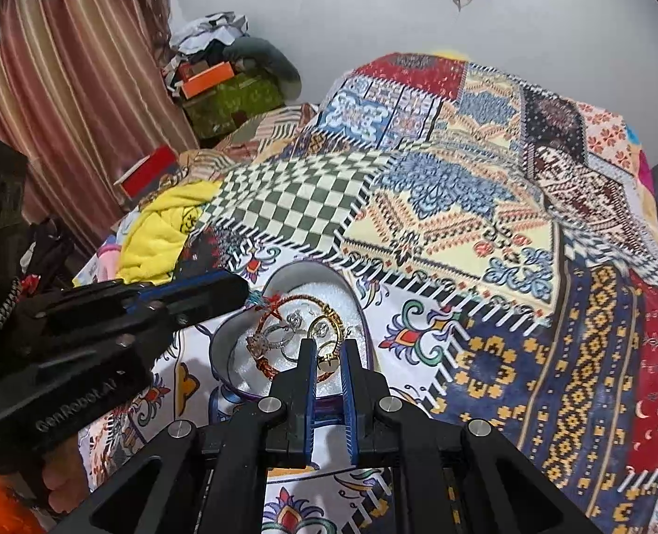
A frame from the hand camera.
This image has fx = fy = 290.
How far does the patchwork bedspread at <473, 212> lie from the point of view of this shot?
(A) 0.105 m
(B) 0.202 m
Answer: B
Which is the more faraway one, the spot at pixel <80, 217> or the small round charm at <328, 360>?
(A) the small round charm at <328, 360>
(B) the spot at pixel <80, 217>
Answer: B
Please tell me the depth of the spot at pixel <537, 439> as seen from the camera.
(A) 0.114 m
(B) 0.058 m
(C) 0.222 m
Answer: A
Which is closer: the spot at pixel <413, 206>, the spot at pixel <182, 48>?
(A) the spot at pixel <413, 206>
(B) the spot at pixel <182, 48>
Answer: A
Which is farther out, the spot at pixel <277, 94> or the spot at pixel <415, 258>?
(A) the spot at pixel <277, 94>
(B) the spot at pixel <415, 258>
Answer: A
Does the spot at pixel <76, 242> sit beyond the 0.57 m mark from the camera?
(A) Yes
(B) No
Answer: A
